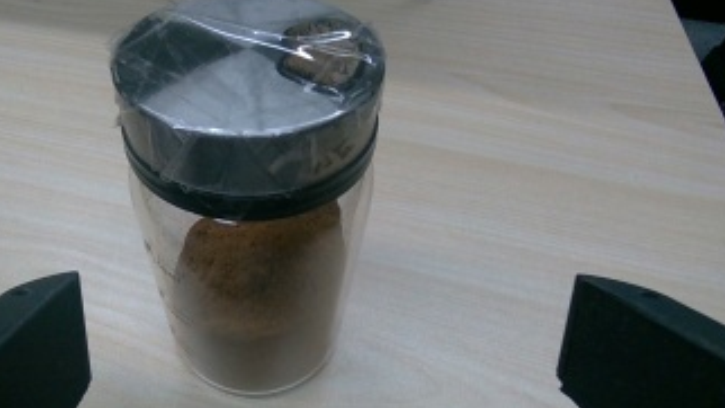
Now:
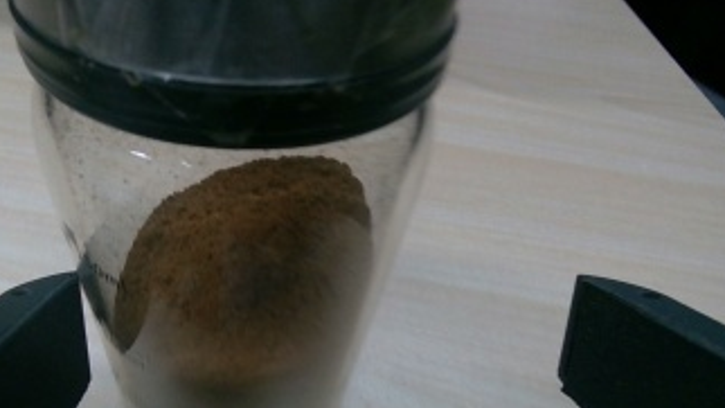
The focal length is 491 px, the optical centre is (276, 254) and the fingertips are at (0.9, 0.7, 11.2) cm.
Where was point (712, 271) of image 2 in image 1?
[663, 277]
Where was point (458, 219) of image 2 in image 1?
[446, 220]
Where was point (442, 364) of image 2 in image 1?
[410, 337]
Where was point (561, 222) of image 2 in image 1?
[538, 225]
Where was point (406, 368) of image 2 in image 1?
[382, 337]
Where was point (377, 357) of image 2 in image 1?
[362, 328]
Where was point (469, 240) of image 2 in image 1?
[453, 238]
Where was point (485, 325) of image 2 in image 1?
[451, 309]
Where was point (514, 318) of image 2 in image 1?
[477, 306]
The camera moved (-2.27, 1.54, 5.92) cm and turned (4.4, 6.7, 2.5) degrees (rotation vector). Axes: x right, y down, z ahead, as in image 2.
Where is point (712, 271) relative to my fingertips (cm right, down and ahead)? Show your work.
Same point in image 1: (663, 277)
Lens distortion: small
Without the rotation = (663, 277) rotated by (-4.4, -6.7, -2.5) degrees = (580, 297)
Parallax in x = 580 - 712 = -132 px
Pixels from centre = 580 - 276 = 304 px
Depth = (focal length * move right - pixels from centre * move ahead) / parallax = (491 * (-2.27) - 304 * 5.92) / (-132) = (-1114.57 - 1799.68) / (-132) = -2914.25 / (-132) = 22.1 cm
Right of the camera: about 19.9 cm
Down from the camera: about 0.8 cm
From the fingertips = (right, down, depth) - fingertips = (19.9, 0.8, 22.1) - (0.9, 0.7, 11.2) = (19.0, 0.1, 10.9) cm
Between the fingers? no
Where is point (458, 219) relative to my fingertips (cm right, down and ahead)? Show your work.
Same point in image 1: (446, 220)
Lens distortion: small
Without the rotation = (446, 220) rotated by (-4.4, -6.7, -2.5) degrees = (383, 252)
Parallax in x = 383 - 458 = -75 px
Pixels from centre = 383 - 276 = 107 px
Depth = (focal length * move right - pixels from centre * move ahead) / parallax = (491 * (-2.27) - 107 * 5.92) / (-75) = (-1114.57 - 633.44) / (-75) = -1748.01 / (-75) = 23.3 cm
Right of the camera = (x - centre x) * depth / focal length = (458 - 276) * 23.3 / 491 = 8.6 cm
Down from the camera = (y - centre y) * depth / focal length = (219 - 254) * 23.3 / 491 = -1.7 cm
From the fingertips = (right, down, depth) - fingertips = (8.6, -1.7, 23.3) - (0.9, 0.7, 11.2) = (7.7, -2.4, 12.1) cm
Between the fingers? no
